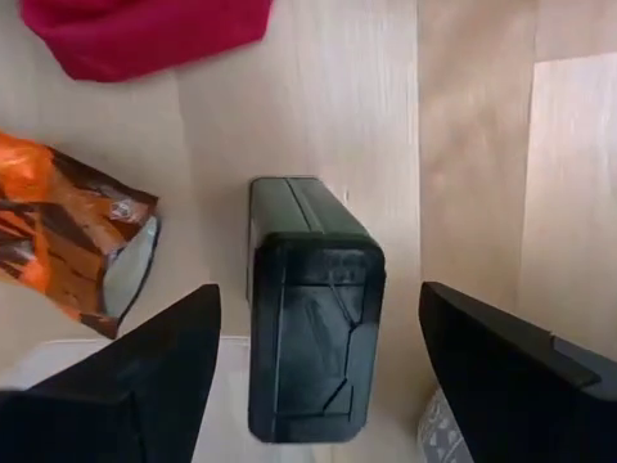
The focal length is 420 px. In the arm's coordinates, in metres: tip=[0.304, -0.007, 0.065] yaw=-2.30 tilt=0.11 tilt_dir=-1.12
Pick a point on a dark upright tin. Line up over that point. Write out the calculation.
Dark upright tin: at (307, 302)
Going straight down, the gripper lands at: (319, 299)
Offset right in the image ≈ -0.005 m
Offset up in the image ≈ 0.004 m
Image right, in the arm's axes = (cos(yaw), sin(yaw)) = (cos(-2.30), sin(-2.30)) = (-0.666, -0.746)
Image up, in the arm's axes = (-sin(yaw), cos(yaw)) = (0.746, -0.666)
Move = offset right * image right + offset up * image up = -0.005 * (-0.666, -0.746) + 0.004 * (0.746, -0.666) = (0.006, 0.001) m
New position = tip + move = (0.304, -0.007) + (0.006, 0.001) = (0.310, -0.006) m
Length of the move = sqrt(0.006^2 + 0.001^2) = 0.006 m
Lined up already (within 0.02 m)? 0.006 < 0.02, so yes
